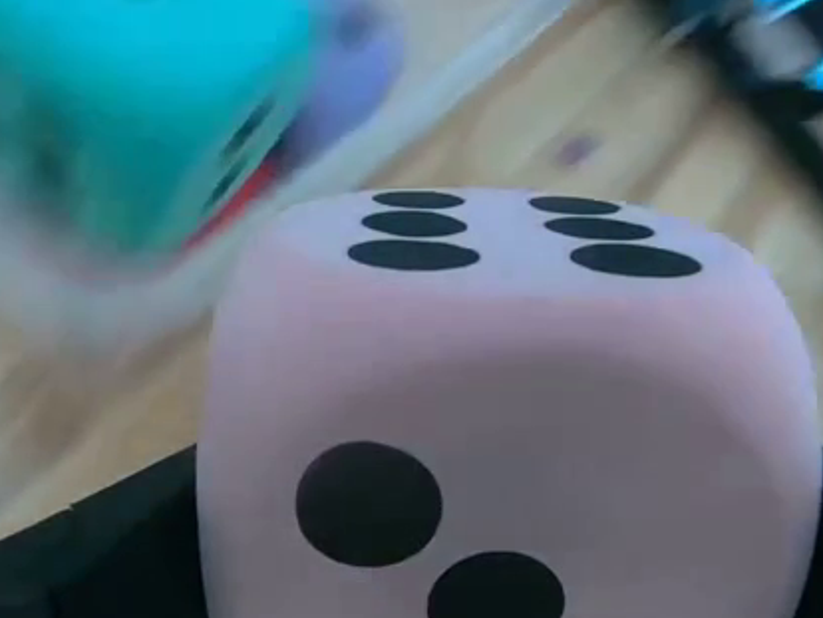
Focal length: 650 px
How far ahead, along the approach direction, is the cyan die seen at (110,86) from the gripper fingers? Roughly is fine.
Still 0.05 m.

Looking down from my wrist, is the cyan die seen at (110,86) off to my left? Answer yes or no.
yes

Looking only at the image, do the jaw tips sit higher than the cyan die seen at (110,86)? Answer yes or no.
No.

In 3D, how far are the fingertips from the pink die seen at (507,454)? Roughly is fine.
0.04 m.

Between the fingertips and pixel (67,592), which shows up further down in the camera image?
In the camera image, pixel (67,592) appears further down.

